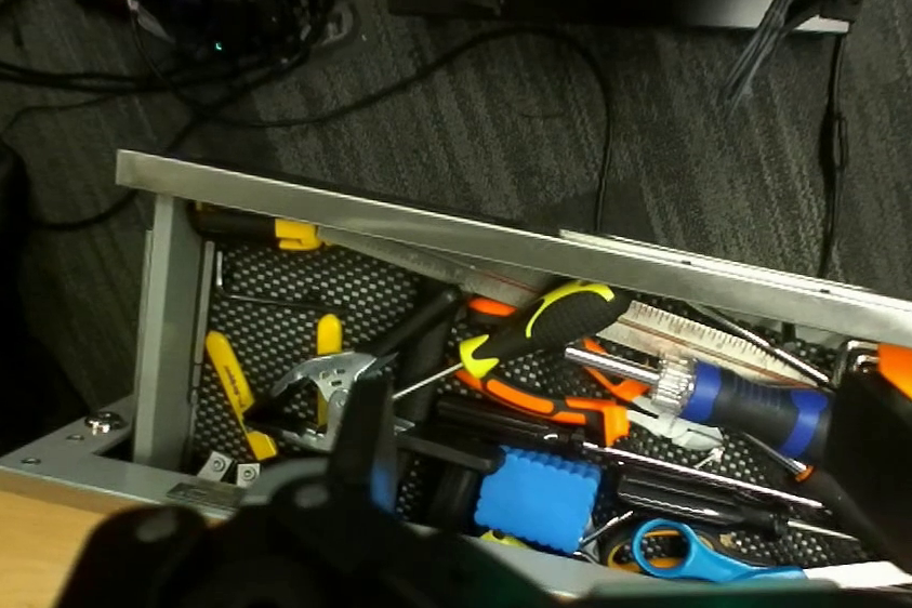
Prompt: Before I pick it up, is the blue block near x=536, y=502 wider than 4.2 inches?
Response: No.

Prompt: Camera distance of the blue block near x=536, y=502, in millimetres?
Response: 461 millimetres.

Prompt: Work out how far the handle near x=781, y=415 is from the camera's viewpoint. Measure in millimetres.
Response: 444 millimetres.

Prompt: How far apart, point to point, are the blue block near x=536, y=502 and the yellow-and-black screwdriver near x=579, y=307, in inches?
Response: 4.8 inches.

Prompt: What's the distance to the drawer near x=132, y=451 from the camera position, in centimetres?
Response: 46.6 centimetres.

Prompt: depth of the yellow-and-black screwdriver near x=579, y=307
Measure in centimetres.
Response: 41.0 centimetres.

